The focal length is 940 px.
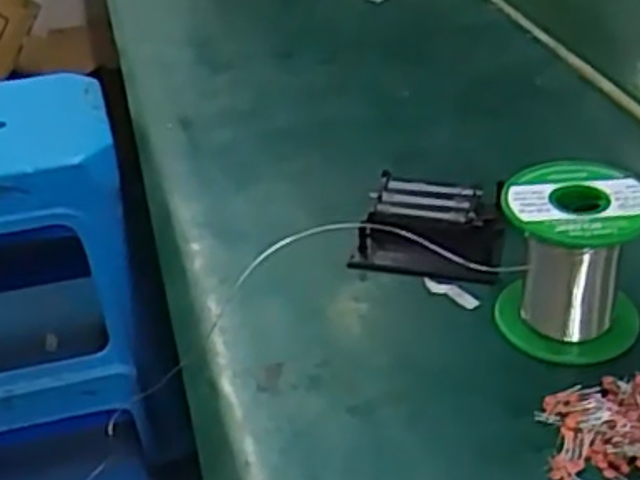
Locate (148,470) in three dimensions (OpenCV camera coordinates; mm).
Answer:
(-242, 327, 1327)

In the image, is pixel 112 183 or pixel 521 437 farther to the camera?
pixel 112 183

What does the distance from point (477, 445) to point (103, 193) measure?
35.37 inches

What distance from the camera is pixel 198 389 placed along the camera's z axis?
44.7 centimetres

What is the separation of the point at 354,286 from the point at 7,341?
1342 millimetres

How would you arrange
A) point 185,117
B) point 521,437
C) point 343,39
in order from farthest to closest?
1. point 343,39
2. point 185,117
3. point 521,437

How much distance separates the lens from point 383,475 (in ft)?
1.295

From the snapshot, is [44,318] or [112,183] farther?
[44,318]

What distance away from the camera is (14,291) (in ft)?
5.281

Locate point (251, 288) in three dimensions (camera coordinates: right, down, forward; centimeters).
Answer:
(-3.6, 2.5, 49.6)

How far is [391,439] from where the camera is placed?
0.413m

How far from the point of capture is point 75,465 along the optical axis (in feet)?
4.341

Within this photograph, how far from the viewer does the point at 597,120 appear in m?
0.648

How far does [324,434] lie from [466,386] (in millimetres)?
72

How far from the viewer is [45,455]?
1316 millimetres

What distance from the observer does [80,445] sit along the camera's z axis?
1.319 metres

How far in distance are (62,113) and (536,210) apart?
1.002 metres

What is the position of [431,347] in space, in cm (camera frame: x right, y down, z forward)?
(5.5, 5.4, 46.6)

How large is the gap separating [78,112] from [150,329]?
1.057ft

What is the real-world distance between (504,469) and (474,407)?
1.58 inches

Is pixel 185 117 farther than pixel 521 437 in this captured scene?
Yes

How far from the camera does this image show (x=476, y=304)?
1.596 ft

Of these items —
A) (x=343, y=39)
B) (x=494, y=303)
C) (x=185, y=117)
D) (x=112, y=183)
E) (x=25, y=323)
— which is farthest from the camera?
(x=25, y=323)
